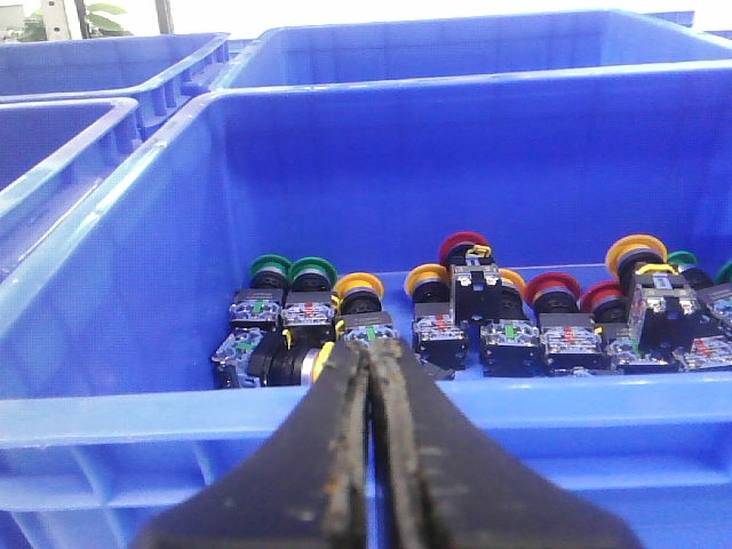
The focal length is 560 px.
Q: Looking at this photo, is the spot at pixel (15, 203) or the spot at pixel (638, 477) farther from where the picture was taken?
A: spot at pixel (15, 203)
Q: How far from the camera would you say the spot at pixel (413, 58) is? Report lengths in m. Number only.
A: 0.676
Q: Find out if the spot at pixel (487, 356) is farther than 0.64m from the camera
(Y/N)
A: N
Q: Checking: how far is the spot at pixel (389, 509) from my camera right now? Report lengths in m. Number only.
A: 0.081
